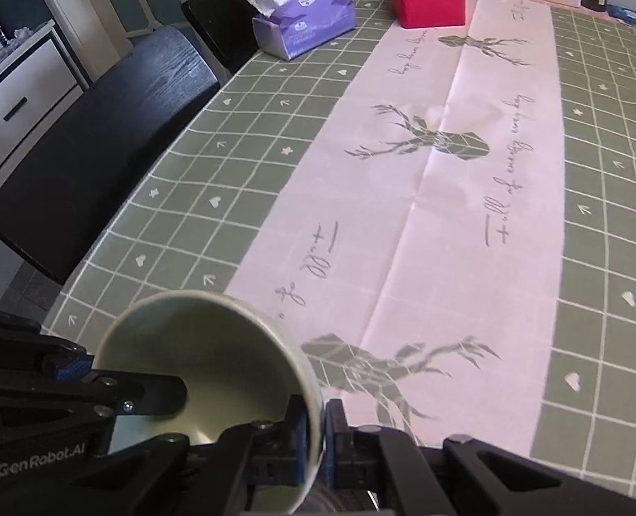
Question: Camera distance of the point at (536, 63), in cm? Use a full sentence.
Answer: The z-distance from the camera to the point at (536, 63) is 54.4 centimetres.

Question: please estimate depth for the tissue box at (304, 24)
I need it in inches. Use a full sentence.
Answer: Seen from the camera, the tissue box at (304, 24) lies at a depth of 24.1 inches.

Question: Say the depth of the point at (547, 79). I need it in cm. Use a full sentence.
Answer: Measured from the camera, the point at (547, 79) is 51.4 centimetres away.

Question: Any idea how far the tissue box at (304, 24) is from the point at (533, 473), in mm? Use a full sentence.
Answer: A straight line from the tissue box at (304, 24) to the point at (533, 473) would be 697 millimetres long.

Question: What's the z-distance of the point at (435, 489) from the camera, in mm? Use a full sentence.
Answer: Along the camera's viewing axis, the point at (435, 489) is 63 millimetres out.

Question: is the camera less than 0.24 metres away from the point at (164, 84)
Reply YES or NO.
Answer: NO.

